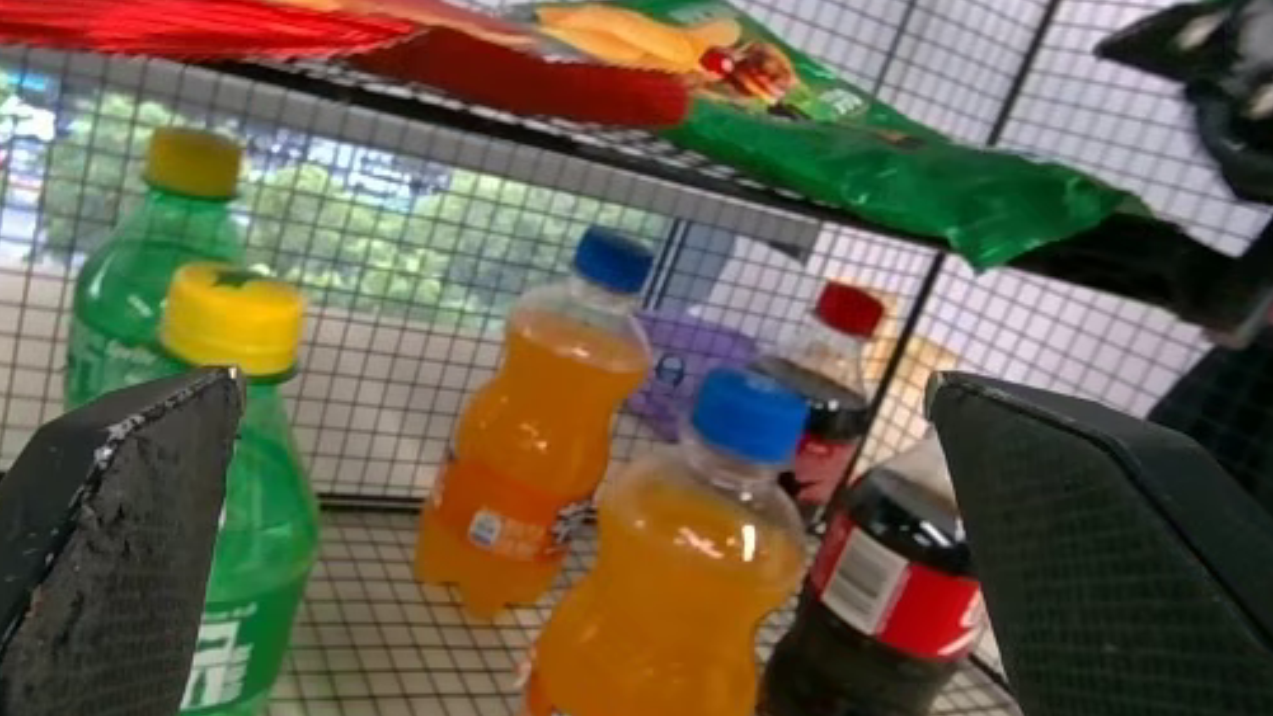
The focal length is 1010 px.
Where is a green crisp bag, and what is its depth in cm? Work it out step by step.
Location: (938, 176)
Endpoints: (568, 2), (1048, 241)
Size in the image = √((1048 - 568)² + (241 - 2)²) = 536 px
Physical size ≈ 15.2 cm
Distance = focal length · physical size / size in the image = 1010 · 15.2 / 536 = 28.6 cm
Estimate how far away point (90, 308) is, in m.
0.308
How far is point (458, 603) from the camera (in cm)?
39.7
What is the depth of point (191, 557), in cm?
8.9
